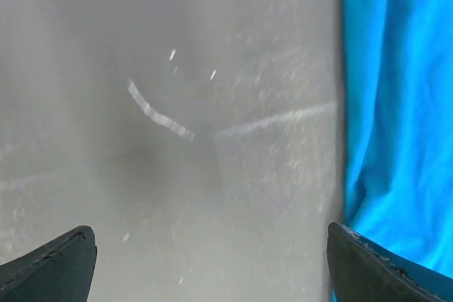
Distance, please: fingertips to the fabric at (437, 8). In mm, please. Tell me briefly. The fabric at (437, 8) sits 151 mm from the gripper's fingertips.
